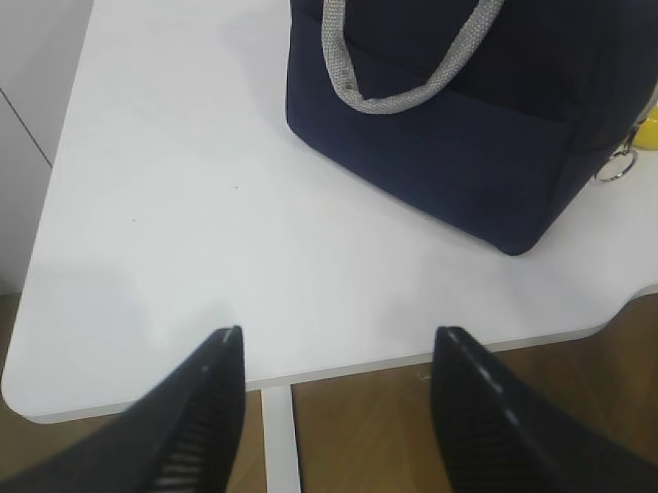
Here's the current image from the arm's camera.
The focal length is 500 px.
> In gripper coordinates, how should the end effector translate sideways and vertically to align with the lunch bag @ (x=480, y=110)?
8.5 centimetres to the right; 3.1 centimetres up
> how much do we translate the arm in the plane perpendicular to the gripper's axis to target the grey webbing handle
7.6 centimetres to the right; 7.7 centimetres up
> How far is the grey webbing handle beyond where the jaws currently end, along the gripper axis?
19.3 centimetres
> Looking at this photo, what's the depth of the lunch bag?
29.7 centimetres
